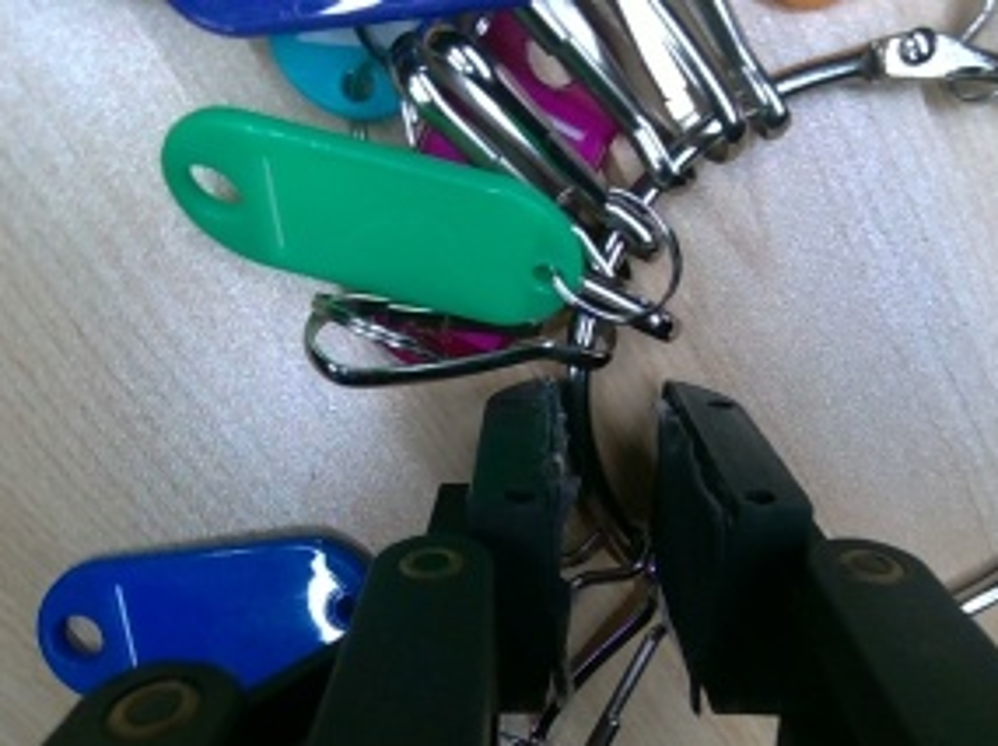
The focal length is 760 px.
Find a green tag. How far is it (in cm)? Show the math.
Location: (393, 222)
Opposite edges: (164, 164), (580, 273)
Size in the image = √((580 − 164)² + (273 − 164)²) = 430 px
Real size ≈ 4.8 cm
Depth = focal length × real size ÷ size in the image = 760 × 4.8 ÷ 430 = 8.5 cm
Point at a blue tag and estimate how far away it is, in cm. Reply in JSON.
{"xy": [232, 607], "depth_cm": 10.7}
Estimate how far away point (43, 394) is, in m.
0.100
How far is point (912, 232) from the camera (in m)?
0.104
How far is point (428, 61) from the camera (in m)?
0.080
